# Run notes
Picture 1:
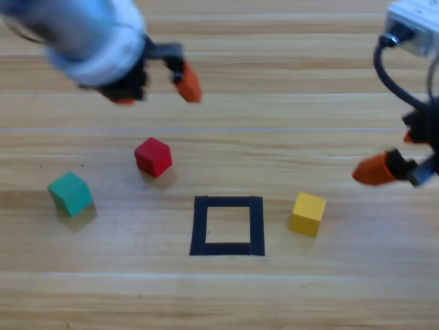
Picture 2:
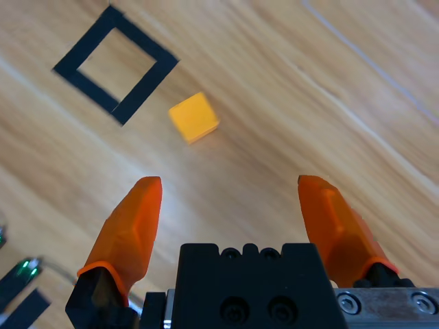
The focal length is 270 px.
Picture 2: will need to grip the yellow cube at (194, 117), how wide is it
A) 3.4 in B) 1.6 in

B

